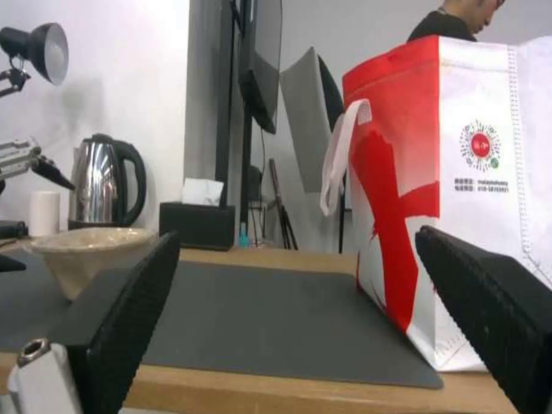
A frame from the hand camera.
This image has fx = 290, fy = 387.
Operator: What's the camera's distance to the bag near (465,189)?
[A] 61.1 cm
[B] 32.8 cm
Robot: B
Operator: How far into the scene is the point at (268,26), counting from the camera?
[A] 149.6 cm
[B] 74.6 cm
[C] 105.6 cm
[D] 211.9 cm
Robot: C
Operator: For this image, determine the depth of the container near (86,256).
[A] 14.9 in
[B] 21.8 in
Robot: A
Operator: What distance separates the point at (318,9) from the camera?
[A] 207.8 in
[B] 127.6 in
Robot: B
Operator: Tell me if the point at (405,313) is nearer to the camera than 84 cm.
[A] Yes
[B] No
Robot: A
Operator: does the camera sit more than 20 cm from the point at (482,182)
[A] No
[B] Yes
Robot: B
